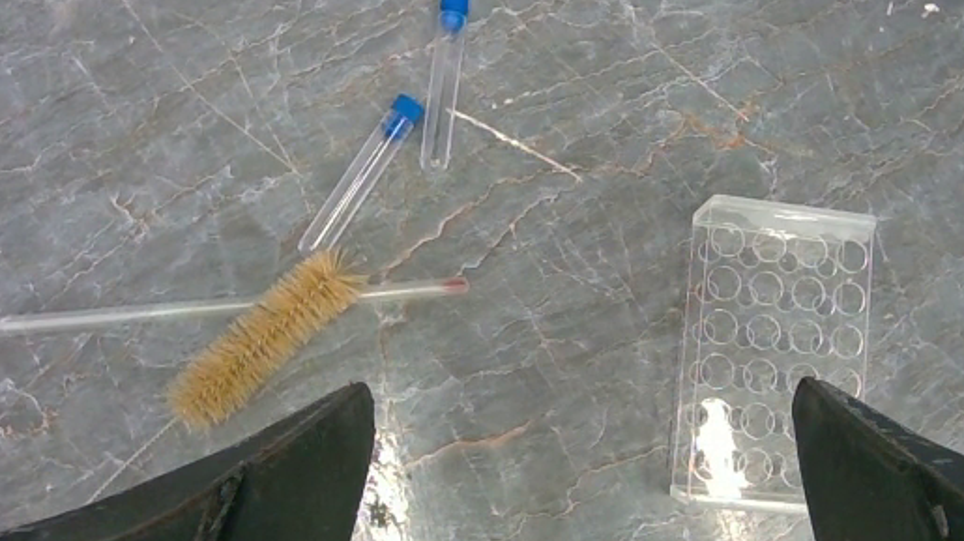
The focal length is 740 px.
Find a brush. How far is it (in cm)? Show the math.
Pixel: (321, 287)
Opposite edges: (179, 417), (346, 266)
Size in pixels = √((346 - 179)² + (417 - 266)²) = 225 px
True size ≈ 8.9 cm
Depth = focal length × true size / size in pixels = 740 × 8.9 / 225 = 29.3 cm
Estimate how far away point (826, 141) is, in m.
0.364
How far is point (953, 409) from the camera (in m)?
0.354
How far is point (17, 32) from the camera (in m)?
0.320
